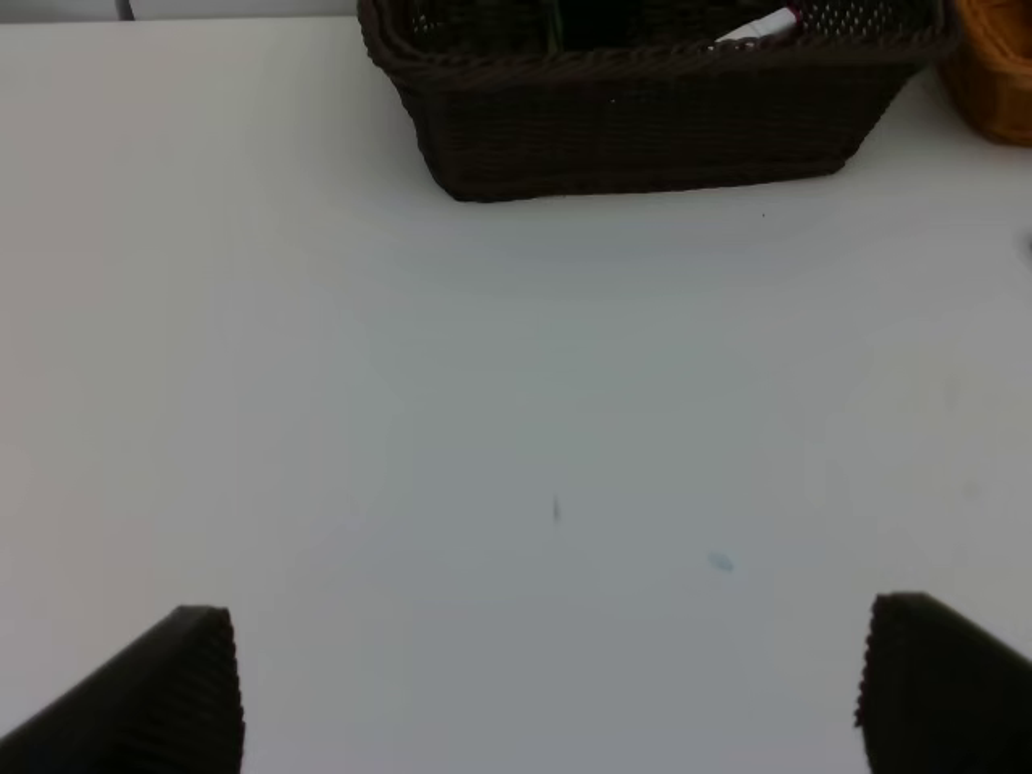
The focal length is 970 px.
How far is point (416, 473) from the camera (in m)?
0.438
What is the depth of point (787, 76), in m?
0.476
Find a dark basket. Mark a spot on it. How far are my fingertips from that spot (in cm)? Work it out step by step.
Where the fingertips would meet: pixel (551, 631), depth ≈ 12.4 cm
Dark basket: pixel (645, 128), depth ≈ 49.7 cm
Forward = object depth − fingertip depth = 49.7 − 12.4 = 37.3 cm
Right of the fingertips ≈ 5.8 cm
Down from the fingertips ≈ -16.5 cm
Straight-line distance = √(forward² + right² + down²) = √(37.3² + 5.8² + (-16.5)²) = 41.2 cm
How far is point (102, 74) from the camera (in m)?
0.582
